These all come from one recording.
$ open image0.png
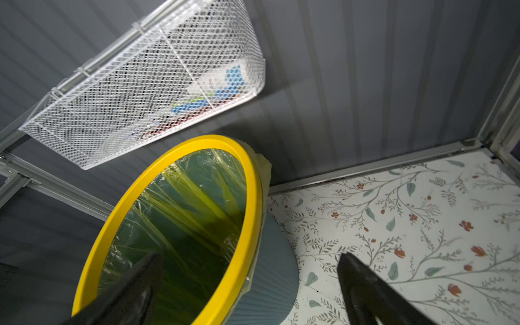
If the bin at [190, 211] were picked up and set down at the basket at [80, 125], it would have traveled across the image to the left.
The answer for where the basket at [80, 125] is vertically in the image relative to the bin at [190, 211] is up.
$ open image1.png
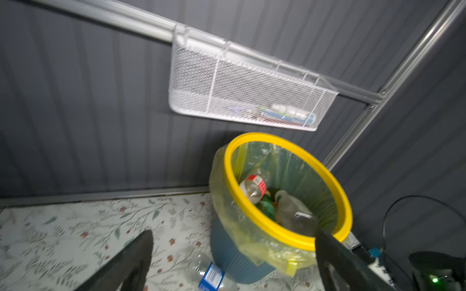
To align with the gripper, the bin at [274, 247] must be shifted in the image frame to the left.
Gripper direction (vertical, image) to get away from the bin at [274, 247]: up.
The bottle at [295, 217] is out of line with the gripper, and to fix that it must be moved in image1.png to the left.
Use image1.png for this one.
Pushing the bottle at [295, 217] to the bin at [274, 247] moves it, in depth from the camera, closer
